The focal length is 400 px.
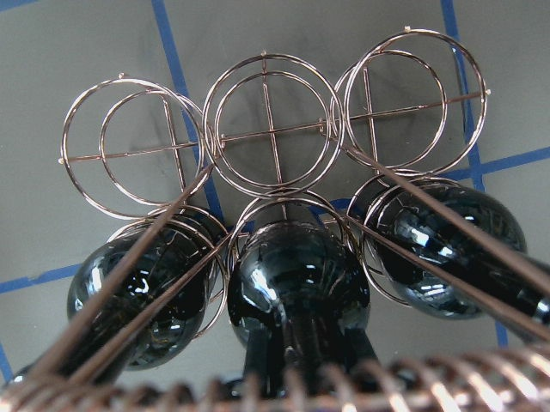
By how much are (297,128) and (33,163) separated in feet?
0.789

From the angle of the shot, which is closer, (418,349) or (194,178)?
(194,178)

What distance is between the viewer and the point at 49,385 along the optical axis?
0.491ft

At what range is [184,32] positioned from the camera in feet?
1.112

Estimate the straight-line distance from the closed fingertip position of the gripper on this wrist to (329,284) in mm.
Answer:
31

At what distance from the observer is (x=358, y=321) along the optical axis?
0.597 feet

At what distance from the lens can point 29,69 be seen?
0.343 metres

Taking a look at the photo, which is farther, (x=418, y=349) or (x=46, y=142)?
(x=418, y=349)

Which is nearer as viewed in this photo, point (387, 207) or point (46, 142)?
point (387, 207)

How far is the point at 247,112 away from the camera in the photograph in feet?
1.151

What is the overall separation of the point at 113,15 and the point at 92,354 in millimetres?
279

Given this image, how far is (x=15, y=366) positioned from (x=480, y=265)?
0.436m

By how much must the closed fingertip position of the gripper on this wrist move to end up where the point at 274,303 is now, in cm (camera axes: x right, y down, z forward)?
(-1.3, -1.8, 0.9)

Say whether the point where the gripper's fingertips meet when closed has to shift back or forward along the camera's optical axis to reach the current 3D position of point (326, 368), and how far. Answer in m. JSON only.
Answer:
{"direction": "back", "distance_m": 0.049}

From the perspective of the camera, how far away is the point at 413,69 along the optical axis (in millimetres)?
346

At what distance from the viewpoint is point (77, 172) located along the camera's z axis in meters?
0.359

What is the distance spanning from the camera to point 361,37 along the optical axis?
1.118 feet

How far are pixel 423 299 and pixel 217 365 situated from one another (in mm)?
255

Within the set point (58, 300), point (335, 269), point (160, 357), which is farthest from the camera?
point (58, 300)

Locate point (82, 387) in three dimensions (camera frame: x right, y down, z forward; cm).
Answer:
(-8.1, 7.5, 16.1)

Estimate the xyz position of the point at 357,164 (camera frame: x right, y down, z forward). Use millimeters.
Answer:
(70, -35, 358)

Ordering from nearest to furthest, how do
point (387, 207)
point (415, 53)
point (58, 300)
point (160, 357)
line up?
point (160, 357)
point (387, 207)
point (415, 53)
point (58, 300)

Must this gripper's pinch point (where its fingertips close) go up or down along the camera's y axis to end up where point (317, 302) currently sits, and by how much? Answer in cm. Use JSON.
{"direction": "up", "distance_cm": 1.9}

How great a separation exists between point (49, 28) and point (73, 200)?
0.149 meters

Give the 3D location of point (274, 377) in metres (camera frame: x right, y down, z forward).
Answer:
(-0.002, 0.052, 0.120)

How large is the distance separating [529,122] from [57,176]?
429mm

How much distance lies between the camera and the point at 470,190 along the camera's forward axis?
0.210 m
